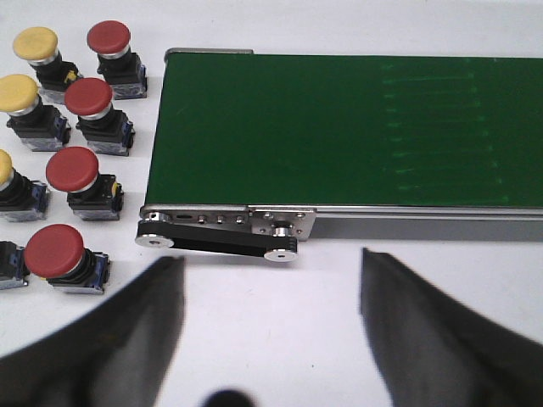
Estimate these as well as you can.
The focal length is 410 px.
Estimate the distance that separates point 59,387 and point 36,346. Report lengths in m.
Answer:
0.011 meters
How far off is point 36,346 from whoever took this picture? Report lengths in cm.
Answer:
7.5 centimeters
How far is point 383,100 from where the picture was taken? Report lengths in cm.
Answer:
35.5 centimeters
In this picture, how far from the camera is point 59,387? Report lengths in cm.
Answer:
6.8 centimeters
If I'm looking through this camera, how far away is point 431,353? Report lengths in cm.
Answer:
8.9 centimeters
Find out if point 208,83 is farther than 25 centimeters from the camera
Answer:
Yes
